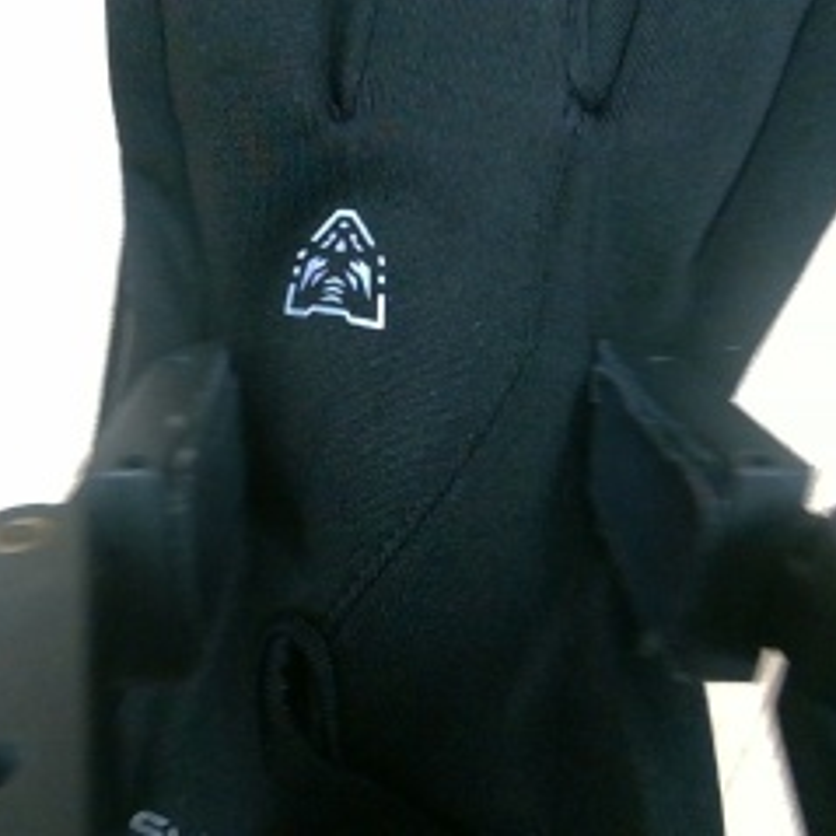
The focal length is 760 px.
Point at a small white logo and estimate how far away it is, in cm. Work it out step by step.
Position in the image: (334, 285)
Endpoints: (334, 215), (334, 313)
Size in the image = 313 - 215 = 98 px
Physical size ~ 1.2 cm
Distance from the camera = focal length * physical size / size in the image = 760 * 1.2 / 98 = 9.3 cm
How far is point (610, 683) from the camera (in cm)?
9.5
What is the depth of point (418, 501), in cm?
9.1
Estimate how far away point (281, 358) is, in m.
0.093
